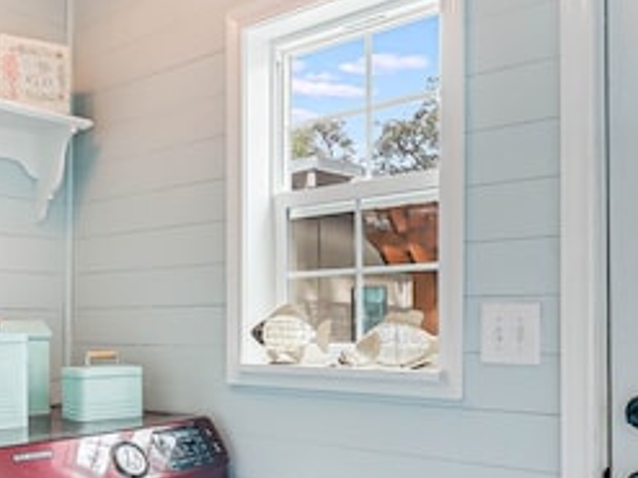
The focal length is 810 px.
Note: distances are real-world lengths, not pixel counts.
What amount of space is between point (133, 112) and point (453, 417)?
4.44 feet

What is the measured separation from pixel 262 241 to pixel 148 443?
615 millimetres

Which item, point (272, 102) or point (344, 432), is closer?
point (344, 432)

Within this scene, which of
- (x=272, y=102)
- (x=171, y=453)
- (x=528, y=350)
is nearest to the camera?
(x=528, y=350)

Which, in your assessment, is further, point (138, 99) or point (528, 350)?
point (138, 99)

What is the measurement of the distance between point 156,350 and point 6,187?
2.27ft

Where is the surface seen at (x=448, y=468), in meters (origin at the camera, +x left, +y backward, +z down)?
(-0.27, -1.68, 0.49)

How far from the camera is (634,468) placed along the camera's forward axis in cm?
149

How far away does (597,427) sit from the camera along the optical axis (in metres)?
1.51

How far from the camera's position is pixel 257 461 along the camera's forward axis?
2.02 metres

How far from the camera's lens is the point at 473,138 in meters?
1.72

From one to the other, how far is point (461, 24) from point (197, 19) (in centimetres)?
84

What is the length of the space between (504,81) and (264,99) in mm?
739

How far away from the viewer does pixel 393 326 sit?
1.88 m

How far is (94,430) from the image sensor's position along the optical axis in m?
1.82

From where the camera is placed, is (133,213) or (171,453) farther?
(133,213)

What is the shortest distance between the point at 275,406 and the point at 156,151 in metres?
0.84

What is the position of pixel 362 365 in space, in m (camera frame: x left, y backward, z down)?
(-0.10, -1.88, 0.30)

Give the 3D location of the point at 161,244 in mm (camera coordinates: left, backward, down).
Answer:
(453, -2316, 21)

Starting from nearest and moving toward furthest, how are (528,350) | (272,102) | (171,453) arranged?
(528,350) → (171,453) → (272,102)

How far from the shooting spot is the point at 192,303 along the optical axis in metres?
2.22

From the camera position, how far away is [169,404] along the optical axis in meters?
2.24

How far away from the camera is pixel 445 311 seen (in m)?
1.71
